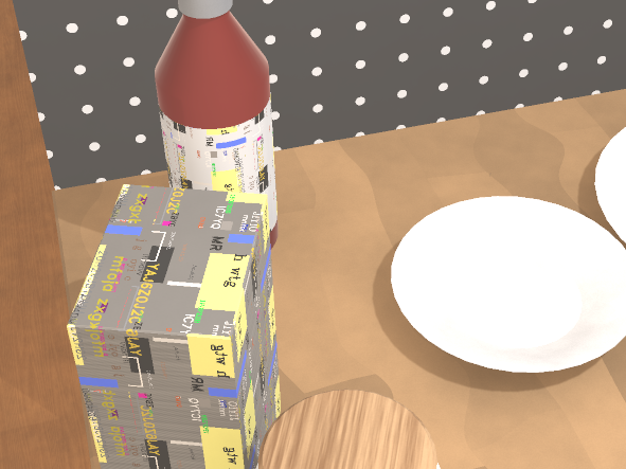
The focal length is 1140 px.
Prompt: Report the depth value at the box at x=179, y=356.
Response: The camera is 48.2 cm from the box at x=179, y=356.

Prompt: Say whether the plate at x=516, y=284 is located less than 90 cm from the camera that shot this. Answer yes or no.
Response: Yes.

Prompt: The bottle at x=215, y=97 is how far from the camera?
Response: Around 64.2 cm.

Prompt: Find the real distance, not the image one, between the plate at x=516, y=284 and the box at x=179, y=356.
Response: 29.0 cm

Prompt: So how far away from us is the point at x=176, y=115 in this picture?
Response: 65.6 cm, roughly.

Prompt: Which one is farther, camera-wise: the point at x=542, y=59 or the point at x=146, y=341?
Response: the point at x=542, y=59

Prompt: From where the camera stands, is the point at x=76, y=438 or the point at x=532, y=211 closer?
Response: Should be the point at x=532, y=211.

